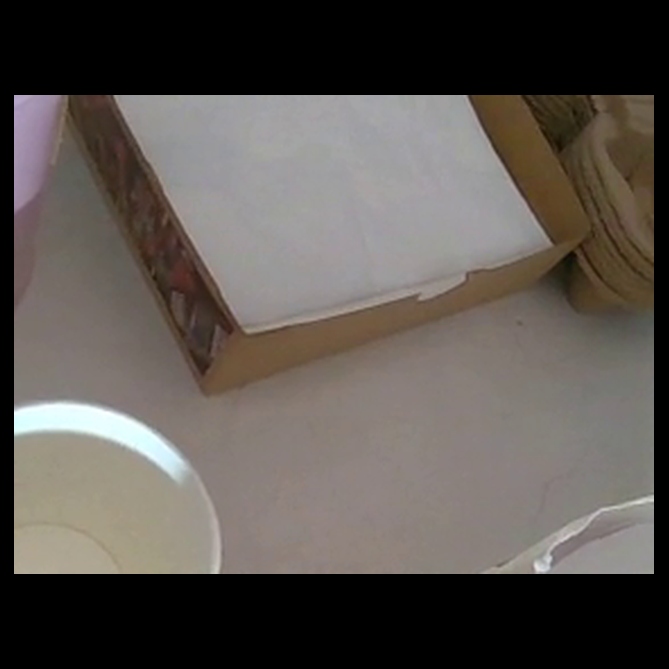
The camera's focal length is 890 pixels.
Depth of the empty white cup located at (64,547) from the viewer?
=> 33.8 cm
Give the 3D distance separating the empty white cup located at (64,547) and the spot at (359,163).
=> 23.5 cm
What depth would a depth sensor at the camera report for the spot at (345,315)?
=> 38.2 cm
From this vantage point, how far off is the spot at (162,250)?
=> 38.7 cm
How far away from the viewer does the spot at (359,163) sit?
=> 45.6 cm
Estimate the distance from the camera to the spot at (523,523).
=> 42.9 cm
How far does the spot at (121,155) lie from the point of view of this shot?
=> 39.2 cm
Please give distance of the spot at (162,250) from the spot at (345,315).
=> 8.3 cm
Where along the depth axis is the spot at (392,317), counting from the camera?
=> 42.1 cm
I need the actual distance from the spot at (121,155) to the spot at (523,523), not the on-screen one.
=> 25.2 cm
